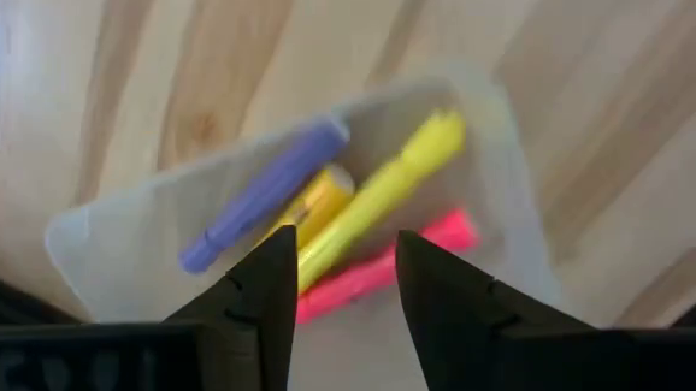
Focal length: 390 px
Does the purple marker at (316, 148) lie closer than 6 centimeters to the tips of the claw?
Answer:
No
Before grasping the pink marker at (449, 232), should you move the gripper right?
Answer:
Yes
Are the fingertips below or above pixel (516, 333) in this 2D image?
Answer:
The fingertips appear above pixel (516, 333) in the 2D image.
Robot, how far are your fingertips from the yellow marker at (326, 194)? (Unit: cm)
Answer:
7.8 centimeters in a straight line.
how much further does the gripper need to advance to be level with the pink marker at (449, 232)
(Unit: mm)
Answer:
Looks like 67 millimeters.
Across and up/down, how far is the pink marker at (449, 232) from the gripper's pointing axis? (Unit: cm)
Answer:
It's 5.3 centimeters right and 3.1 centimeters down in the gripper's frame.
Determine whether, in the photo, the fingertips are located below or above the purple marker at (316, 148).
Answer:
In the photo, the fingertips are below the purple marker at (316, 148).
